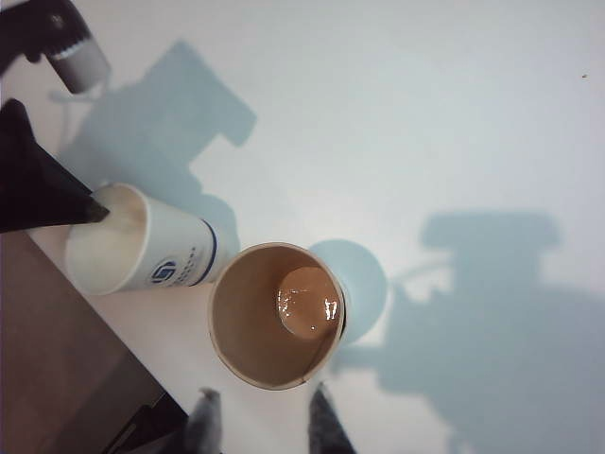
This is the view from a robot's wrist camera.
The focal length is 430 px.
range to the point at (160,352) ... 36.3cm
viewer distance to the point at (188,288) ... 36.4cm
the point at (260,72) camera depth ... 37.3cm
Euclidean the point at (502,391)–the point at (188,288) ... 25.2cm
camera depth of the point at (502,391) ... 29.8cm
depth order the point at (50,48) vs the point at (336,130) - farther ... the point at (336,130)
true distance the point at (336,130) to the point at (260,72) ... 8.7cm
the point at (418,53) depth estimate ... 34.2cm
